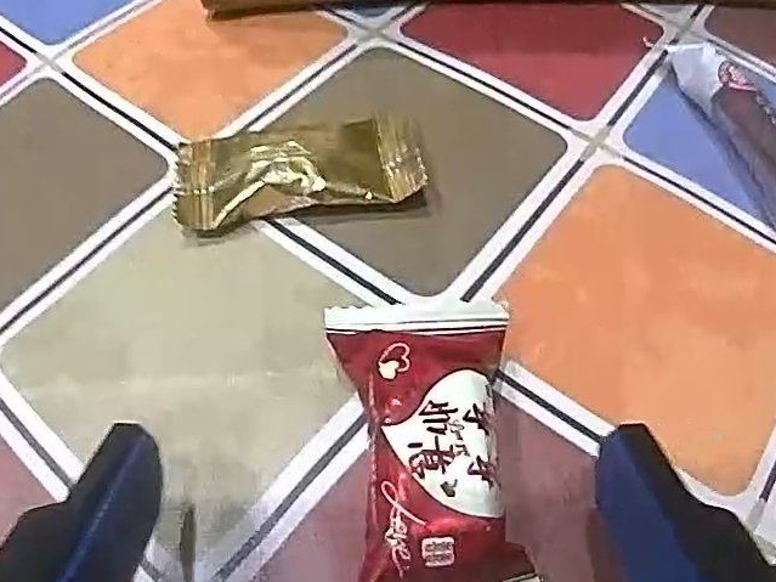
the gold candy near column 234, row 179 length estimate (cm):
5.9
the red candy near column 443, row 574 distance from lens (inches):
4.3
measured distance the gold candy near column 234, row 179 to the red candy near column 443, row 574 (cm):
10.2
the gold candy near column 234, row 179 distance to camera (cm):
17.3
